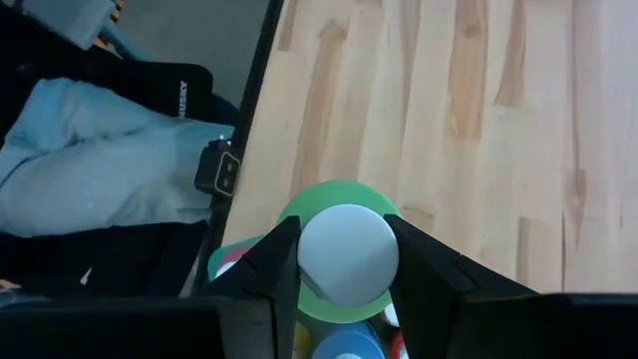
> Can you tell how far point (234, 290) is from the camera, in mm?
60
> What distance is point (428, 249) from the camera at, in mm?
79
> Point (240, 130): more than 1000 mm from the lens or not? Answer yes or no.
no
> How much distance lies between point (416, 127) and point (39, 144), point to point, in mm?
635
